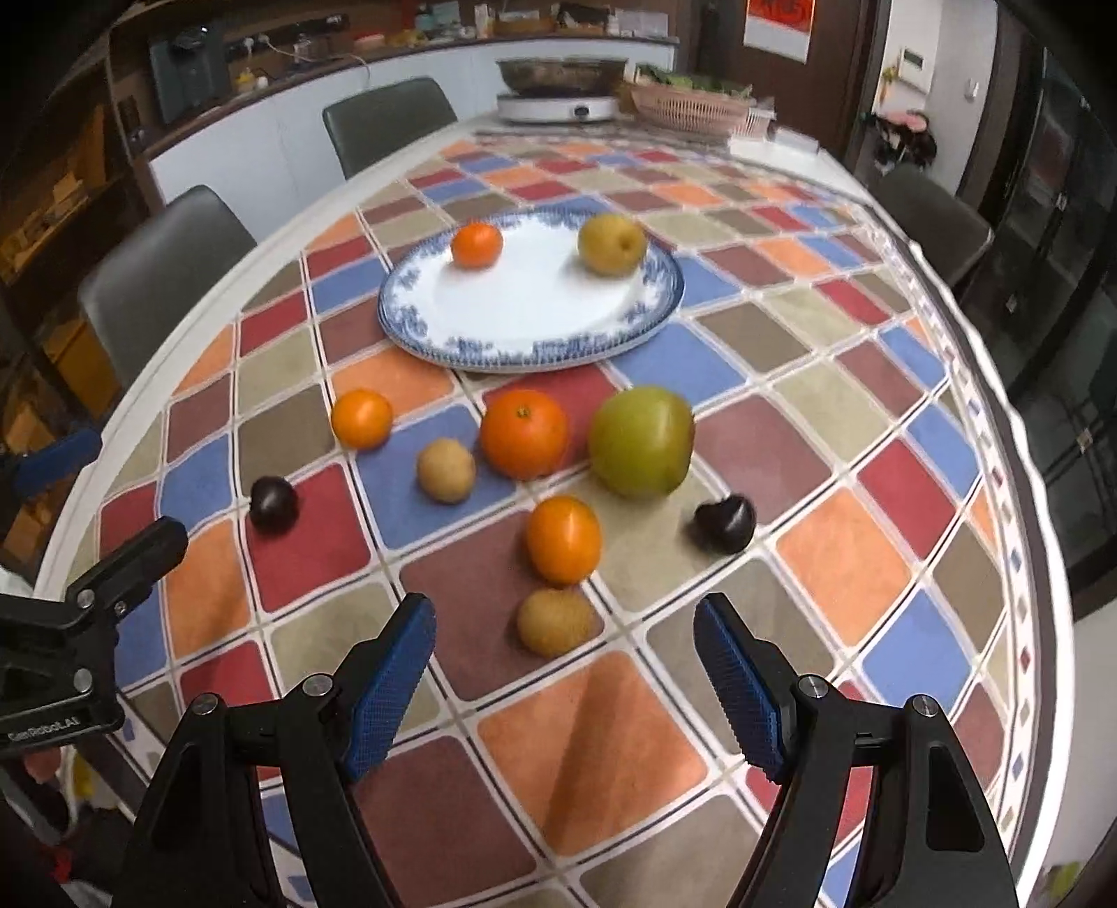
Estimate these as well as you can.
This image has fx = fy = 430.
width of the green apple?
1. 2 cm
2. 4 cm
2. 4 cm

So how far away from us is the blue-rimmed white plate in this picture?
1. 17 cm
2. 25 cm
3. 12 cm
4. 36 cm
2. 25 cm

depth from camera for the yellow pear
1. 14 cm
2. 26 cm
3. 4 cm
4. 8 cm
2. 26 cm

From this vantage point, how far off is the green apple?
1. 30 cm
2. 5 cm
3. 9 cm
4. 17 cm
4. 17 cm

